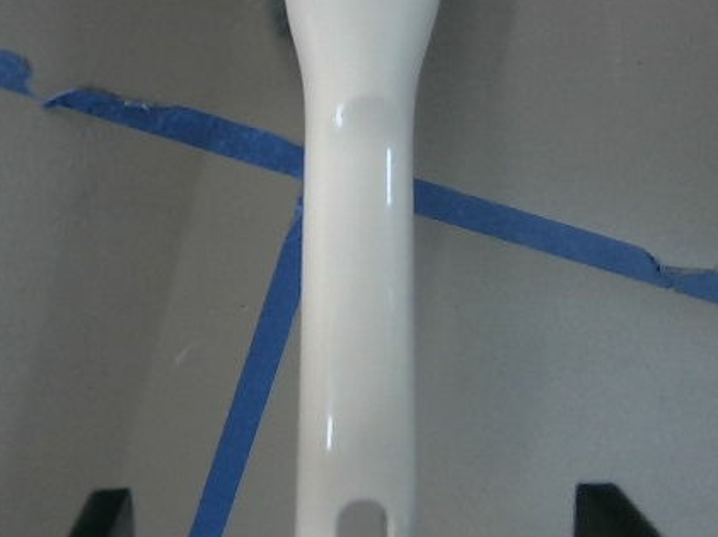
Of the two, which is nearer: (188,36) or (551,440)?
(188,36)

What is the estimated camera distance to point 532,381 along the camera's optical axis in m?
0.249

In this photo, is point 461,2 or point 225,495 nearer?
point 461,2

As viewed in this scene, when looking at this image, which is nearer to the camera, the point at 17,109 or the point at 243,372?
the point at 17,109

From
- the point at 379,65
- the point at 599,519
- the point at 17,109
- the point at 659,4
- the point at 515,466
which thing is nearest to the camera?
the point at 599,519

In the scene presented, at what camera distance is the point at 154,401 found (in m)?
0.229

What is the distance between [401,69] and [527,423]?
5.05 inches

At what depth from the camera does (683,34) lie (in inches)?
9.09

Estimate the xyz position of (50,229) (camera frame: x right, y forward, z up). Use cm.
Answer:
(-8.5, 21.2, 1.1)

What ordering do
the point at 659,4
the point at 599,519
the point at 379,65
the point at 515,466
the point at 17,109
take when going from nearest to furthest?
the point at 599,519, the point at 379,65, the point at 17,109, the point at 659,4, the point at 515,466

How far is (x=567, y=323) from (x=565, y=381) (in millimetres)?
19

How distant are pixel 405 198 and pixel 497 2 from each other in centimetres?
7.7

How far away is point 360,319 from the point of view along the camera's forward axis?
0.175m

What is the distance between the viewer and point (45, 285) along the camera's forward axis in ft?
0.705

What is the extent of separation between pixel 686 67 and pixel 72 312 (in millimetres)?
190

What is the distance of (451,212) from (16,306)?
12.6 centimetres

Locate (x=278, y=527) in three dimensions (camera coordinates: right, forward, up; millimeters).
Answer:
(-25, 245, -79)

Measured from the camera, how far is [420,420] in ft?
0.804

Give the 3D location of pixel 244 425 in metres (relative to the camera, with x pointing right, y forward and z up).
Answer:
(-0.034, 0.235, -0.046)

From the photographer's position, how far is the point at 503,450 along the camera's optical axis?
252 mm

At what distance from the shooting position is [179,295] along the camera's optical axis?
22.3 cm

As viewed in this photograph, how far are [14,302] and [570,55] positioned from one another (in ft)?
0.564

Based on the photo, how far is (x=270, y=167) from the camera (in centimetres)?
21.8
